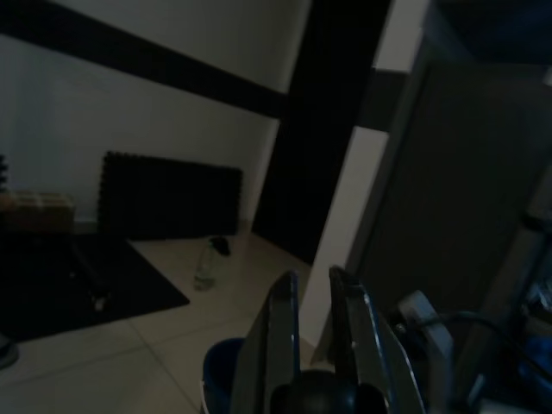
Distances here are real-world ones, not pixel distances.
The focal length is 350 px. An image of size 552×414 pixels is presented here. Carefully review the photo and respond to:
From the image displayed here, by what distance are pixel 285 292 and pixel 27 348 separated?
1.458m

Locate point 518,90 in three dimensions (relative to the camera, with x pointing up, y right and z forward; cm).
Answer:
(34.8, 72.5, 104.4)

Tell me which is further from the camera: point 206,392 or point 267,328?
point 206,392

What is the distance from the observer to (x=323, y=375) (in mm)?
89

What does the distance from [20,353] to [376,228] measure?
4.347 ft

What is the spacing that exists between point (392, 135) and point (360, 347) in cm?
124.2

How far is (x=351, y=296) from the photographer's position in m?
0.096

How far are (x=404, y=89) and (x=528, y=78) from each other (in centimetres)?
35.3

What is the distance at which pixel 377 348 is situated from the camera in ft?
0.289

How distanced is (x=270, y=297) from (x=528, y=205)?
1.229 meters

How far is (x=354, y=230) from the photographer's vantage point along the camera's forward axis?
134.0cm

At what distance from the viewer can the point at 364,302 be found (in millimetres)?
94

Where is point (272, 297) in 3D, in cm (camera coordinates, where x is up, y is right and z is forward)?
(-2.6, -0.2, 9.8)

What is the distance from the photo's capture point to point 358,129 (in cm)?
129.9

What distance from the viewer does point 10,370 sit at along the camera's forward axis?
1082 millimetres

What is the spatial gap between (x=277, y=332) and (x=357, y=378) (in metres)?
0.023

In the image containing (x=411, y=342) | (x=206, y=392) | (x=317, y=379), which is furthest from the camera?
(x=206, y=392)

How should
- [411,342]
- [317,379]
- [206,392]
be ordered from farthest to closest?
[206,392] → [411,342] → [317,379]

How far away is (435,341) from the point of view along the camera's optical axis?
0.278 m

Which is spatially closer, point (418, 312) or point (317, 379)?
point (317, 379)

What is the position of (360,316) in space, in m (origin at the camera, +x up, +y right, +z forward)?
(-0.028, 0.021, 0.089)

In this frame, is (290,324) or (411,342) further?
(411,342)

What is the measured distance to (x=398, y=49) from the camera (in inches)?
46.81
